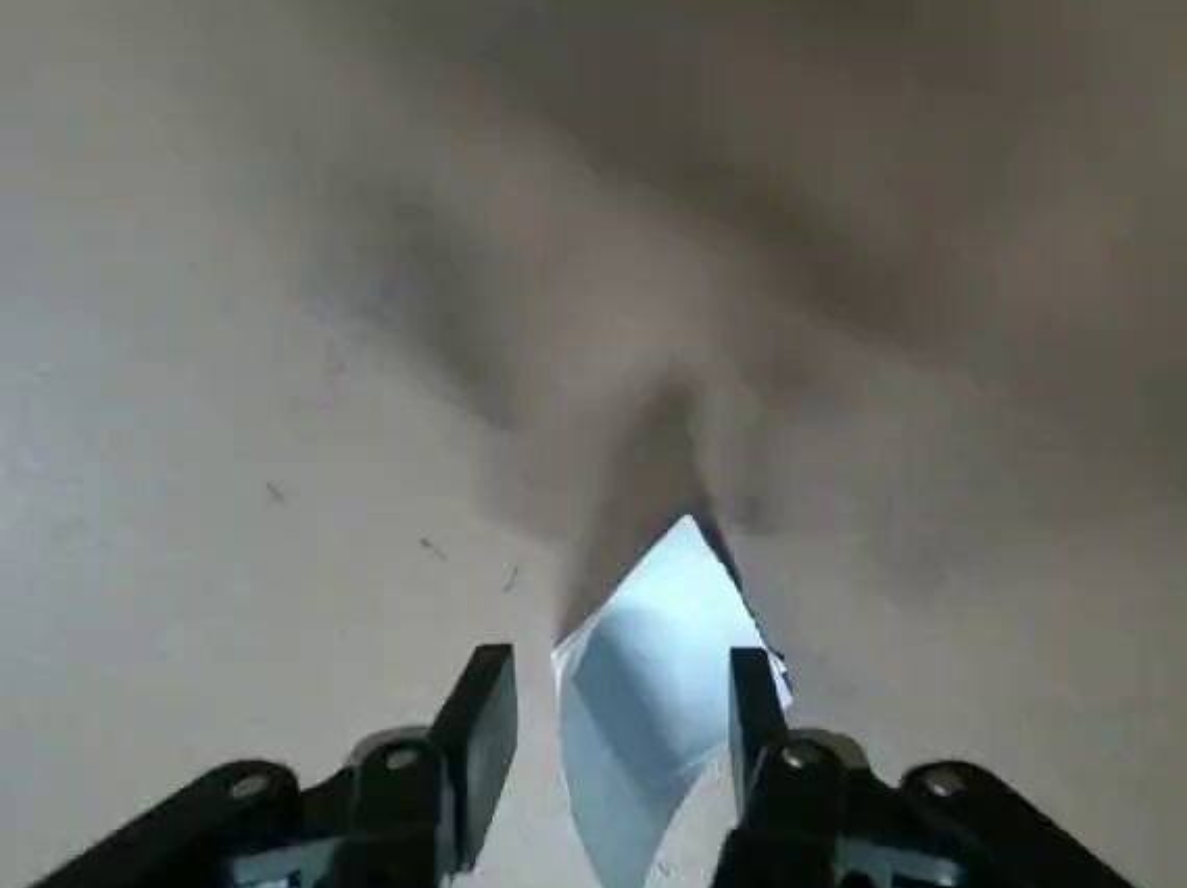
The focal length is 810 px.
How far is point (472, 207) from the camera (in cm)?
16.2
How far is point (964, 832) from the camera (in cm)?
9.1
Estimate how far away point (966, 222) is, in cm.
16.5
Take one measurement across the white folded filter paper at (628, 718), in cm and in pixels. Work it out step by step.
Physical size ≈ 6.0 cm
Opposite edges: (572, 818), (719, 559)
Apparent size = √((719 - 572)² + (818 - 559)²) = 298 px
